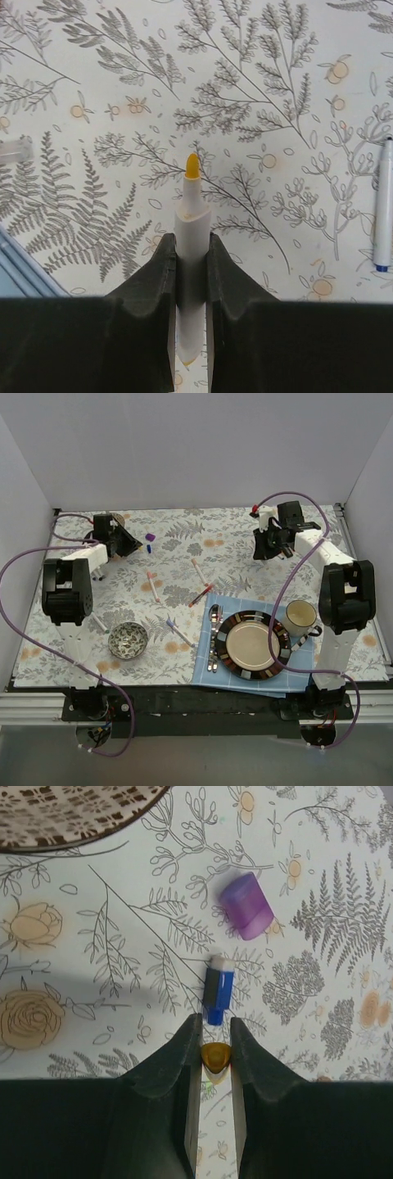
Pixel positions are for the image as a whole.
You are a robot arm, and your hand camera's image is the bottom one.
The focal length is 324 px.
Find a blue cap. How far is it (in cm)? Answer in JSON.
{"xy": [219, 989], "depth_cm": 18.5}
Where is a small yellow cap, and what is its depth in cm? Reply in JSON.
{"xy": [215, 1058], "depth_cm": 12.0}
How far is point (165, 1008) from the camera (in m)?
0.178
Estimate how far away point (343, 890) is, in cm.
26.6
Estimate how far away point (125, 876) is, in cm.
14.9
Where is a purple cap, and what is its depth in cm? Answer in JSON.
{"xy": [247, 905], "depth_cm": 18.2}
